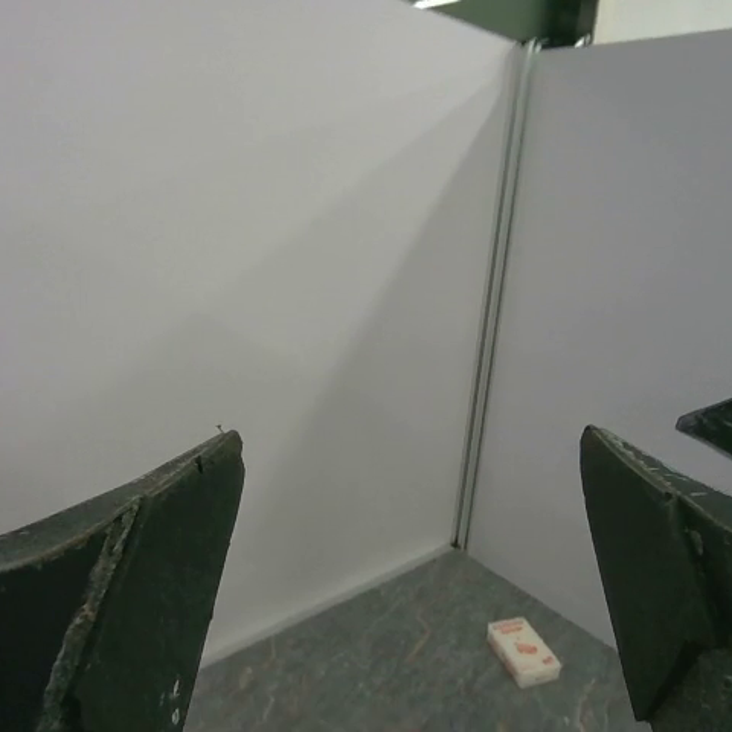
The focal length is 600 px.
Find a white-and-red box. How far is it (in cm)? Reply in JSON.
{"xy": [519, 647], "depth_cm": 90.7}
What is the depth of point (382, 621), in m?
0.967
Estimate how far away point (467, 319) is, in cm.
109.5
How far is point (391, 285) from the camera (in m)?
0.945
